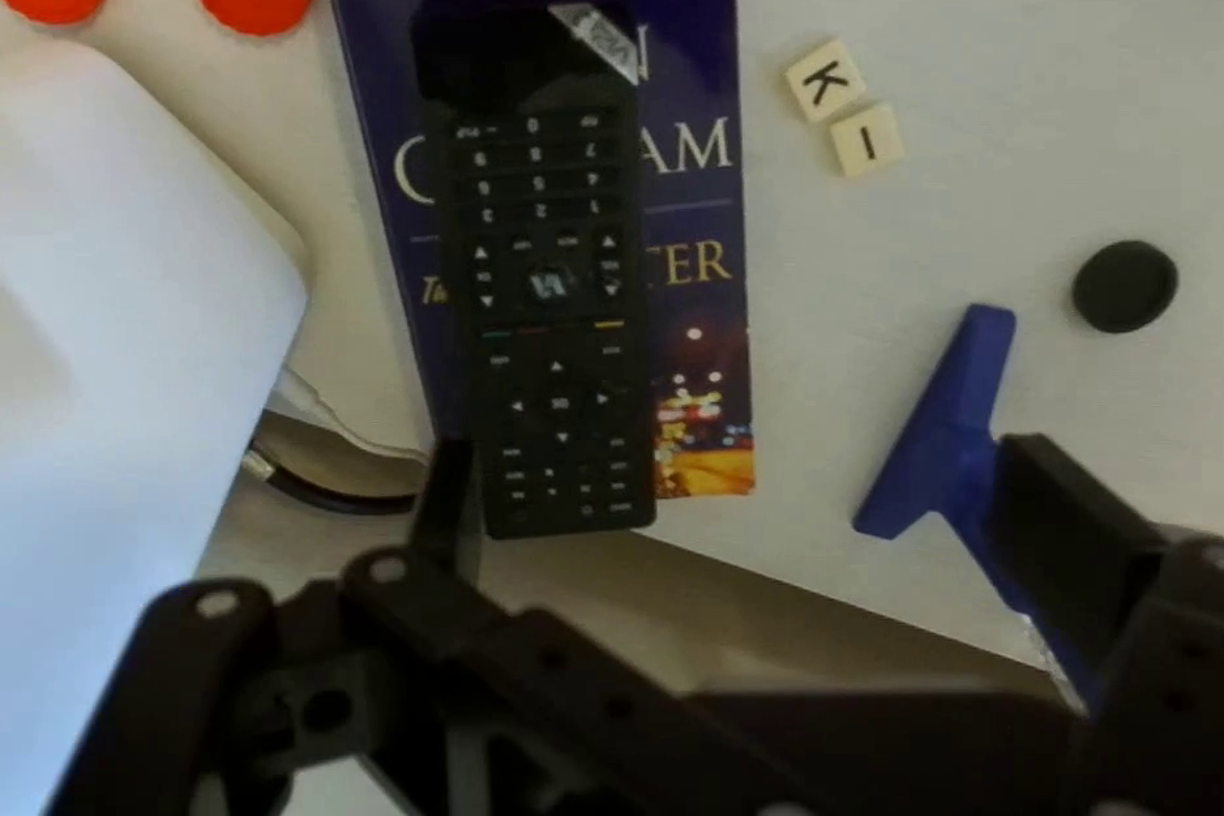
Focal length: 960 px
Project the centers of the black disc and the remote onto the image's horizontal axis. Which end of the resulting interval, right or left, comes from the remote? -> left
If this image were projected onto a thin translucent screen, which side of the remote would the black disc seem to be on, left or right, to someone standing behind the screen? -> left
